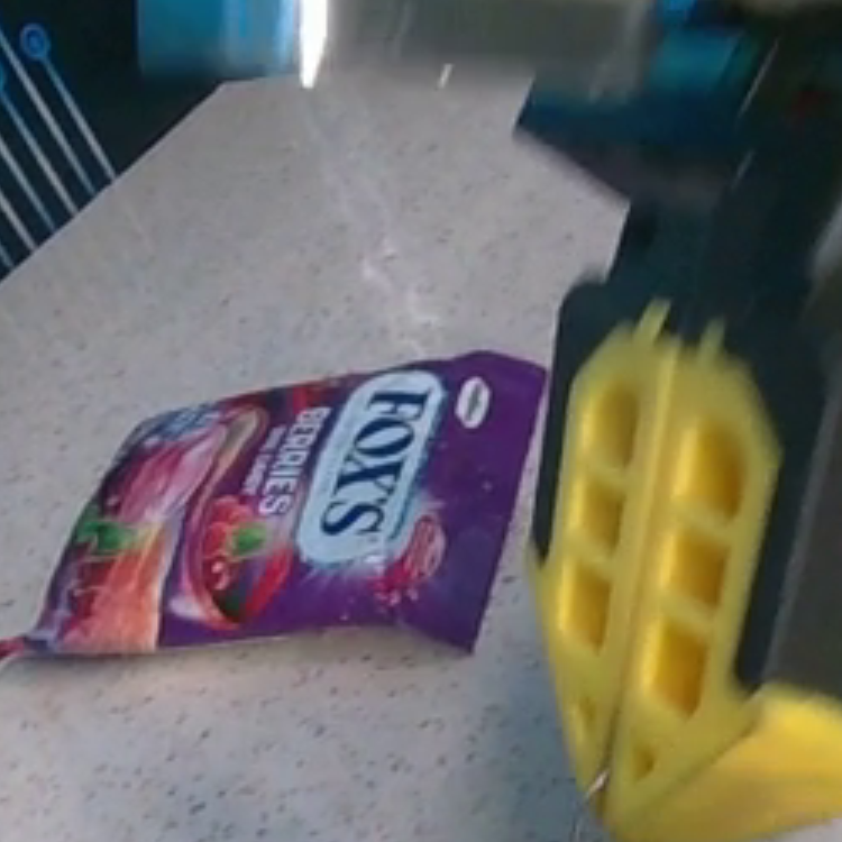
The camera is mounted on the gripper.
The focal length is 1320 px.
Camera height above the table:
25.3 cm
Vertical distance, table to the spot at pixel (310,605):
1.9 cm
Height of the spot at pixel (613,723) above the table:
13.5 cm
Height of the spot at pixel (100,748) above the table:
0.0 cm
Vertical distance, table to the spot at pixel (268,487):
3.1 cm
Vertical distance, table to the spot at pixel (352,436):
2.9 cm
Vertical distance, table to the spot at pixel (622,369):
16.7 cm
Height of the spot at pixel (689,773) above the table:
13.7 cm
